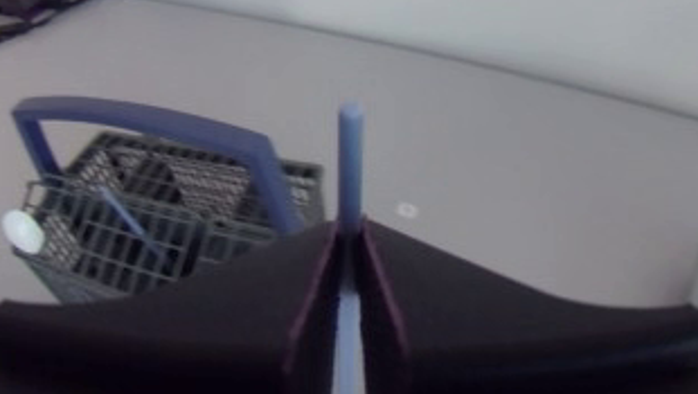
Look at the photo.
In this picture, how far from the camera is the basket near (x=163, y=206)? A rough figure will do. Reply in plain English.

The camera is 0.36 meters from the basket near (x=163, y=206).

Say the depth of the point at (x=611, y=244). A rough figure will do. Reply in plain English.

About 0.45 meters.

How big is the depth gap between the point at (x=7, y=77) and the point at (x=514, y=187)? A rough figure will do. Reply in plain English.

Around 0.22 meters deeper.

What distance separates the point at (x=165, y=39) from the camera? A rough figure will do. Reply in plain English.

Around 0.76 meters.

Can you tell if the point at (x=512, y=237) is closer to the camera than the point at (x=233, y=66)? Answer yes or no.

yes

